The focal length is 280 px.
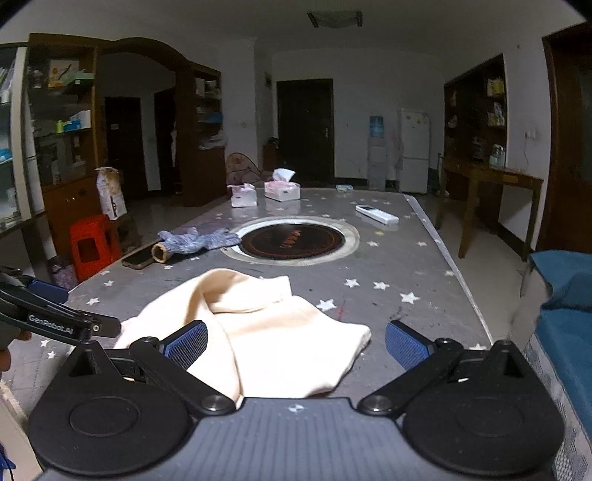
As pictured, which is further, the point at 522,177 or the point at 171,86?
the point at 171,86

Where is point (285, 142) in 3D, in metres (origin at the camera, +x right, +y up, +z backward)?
(-0.190, 2.090, -4.759)

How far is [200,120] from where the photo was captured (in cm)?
348.9

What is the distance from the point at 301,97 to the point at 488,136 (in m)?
3.232

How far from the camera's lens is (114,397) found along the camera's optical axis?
49 millimetres

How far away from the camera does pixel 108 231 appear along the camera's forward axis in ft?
5.788

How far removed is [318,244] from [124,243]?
223.8 centimetres

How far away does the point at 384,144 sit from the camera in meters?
4.356

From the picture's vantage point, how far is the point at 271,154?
14.369ft

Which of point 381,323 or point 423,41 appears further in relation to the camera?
point 423,41

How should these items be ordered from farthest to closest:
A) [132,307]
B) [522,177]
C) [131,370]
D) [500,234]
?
[500,234], [522,177], [132,307], [131,370]

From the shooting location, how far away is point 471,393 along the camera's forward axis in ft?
0.169

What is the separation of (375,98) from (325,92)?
2.951ft

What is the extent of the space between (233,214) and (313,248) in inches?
14.22

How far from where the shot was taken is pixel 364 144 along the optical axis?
4.493m

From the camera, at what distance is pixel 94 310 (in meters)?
0.349

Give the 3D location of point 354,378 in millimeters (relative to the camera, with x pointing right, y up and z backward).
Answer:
(59, -122, -250)

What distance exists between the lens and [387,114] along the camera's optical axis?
4156 millimetres

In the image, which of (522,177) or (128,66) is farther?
(128,66)

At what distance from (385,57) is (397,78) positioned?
0.449 meters

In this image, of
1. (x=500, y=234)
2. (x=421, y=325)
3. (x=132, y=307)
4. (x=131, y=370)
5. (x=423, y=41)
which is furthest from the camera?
(x=423, y=41)

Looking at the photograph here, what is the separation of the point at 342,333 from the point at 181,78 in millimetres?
4043

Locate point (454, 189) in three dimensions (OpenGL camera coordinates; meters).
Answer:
(2.494, 1.042, -3.716)
